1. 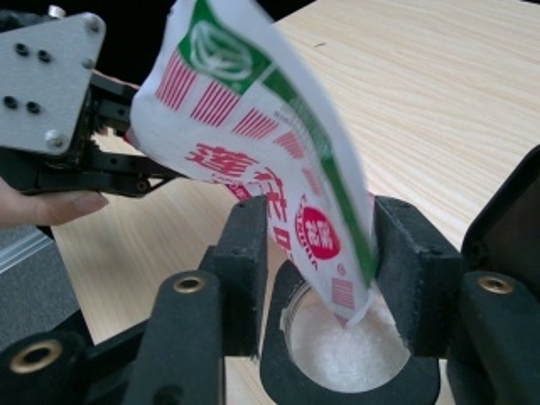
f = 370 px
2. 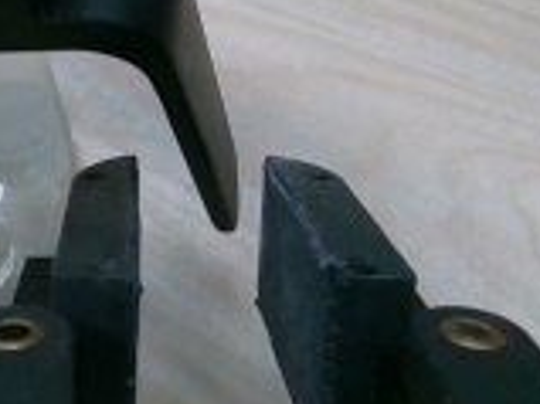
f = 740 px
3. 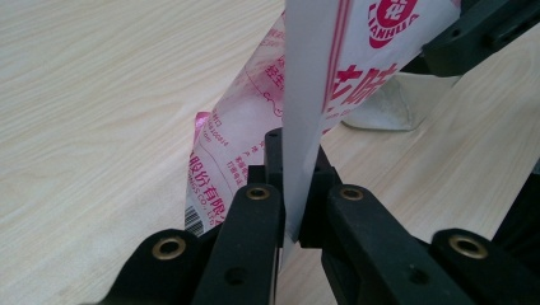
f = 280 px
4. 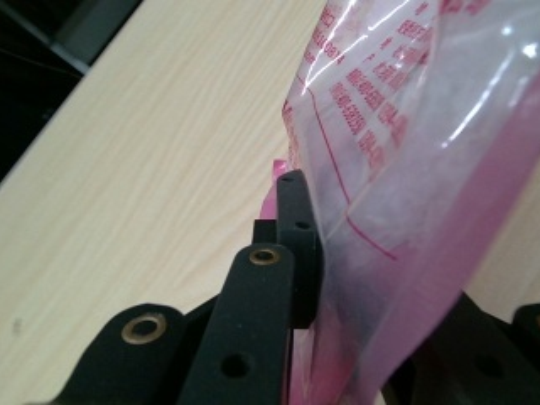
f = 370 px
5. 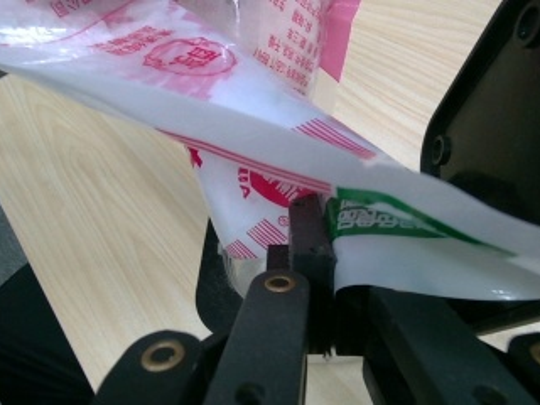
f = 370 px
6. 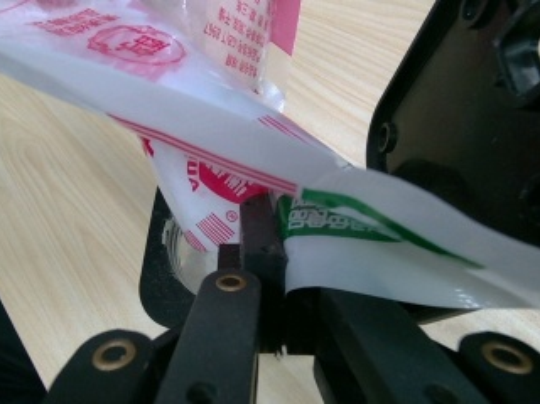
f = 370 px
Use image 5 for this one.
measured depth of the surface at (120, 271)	25.1 centimetres.
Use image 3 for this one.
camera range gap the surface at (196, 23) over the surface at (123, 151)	8.9 centimetres.
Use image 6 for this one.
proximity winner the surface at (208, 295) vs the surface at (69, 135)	The surface at (208, 295).
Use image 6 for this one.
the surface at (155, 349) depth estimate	5.9 centimetres.
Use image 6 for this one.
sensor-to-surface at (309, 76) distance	28.2 centimetres.
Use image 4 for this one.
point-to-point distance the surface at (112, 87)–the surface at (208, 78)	15.1 centimetres.
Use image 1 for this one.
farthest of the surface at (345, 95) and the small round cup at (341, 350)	The surface at (345, 95).
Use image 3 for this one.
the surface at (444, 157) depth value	22.5 centimetres.
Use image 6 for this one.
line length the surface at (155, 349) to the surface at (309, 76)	25.7 centimetres.
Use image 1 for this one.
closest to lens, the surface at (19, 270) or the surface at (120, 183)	The surface at (120, 183).
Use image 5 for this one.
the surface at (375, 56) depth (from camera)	29.0 centimetres.
